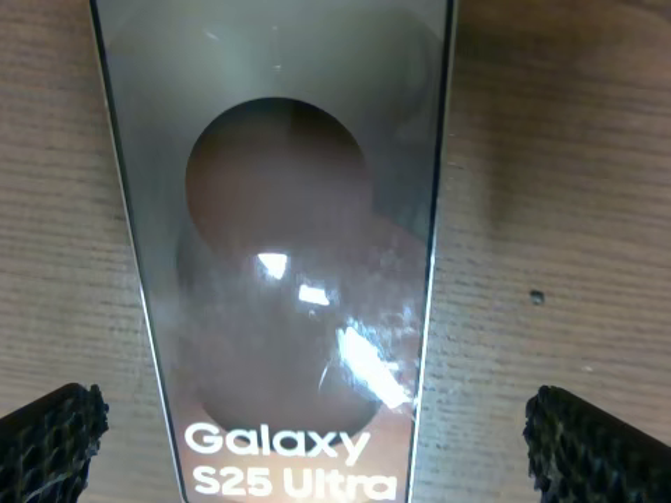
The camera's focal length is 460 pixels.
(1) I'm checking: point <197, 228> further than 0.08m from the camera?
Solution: Yes
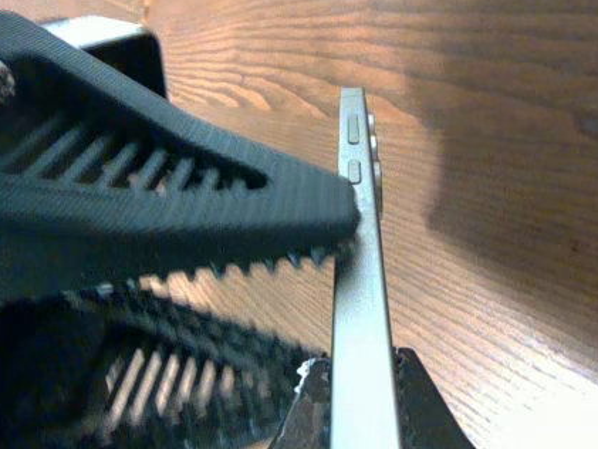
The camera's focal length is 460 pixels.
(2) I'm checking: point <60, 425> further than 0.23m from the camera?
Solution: No
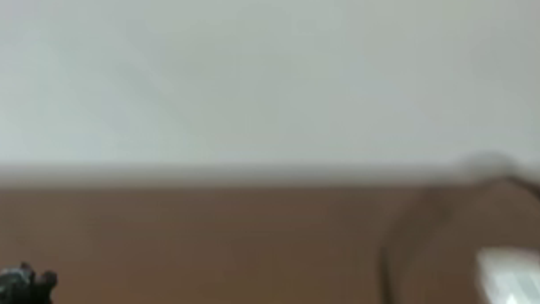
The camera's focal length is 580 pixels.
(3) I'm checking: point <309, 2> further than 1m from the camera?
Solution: No
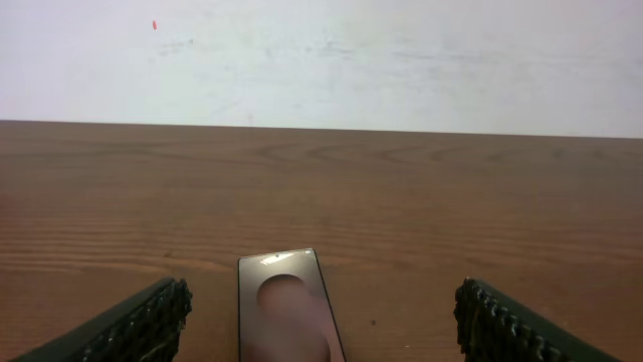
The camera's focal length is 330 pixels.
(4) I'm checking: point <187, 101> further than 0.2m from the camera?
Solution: Yes
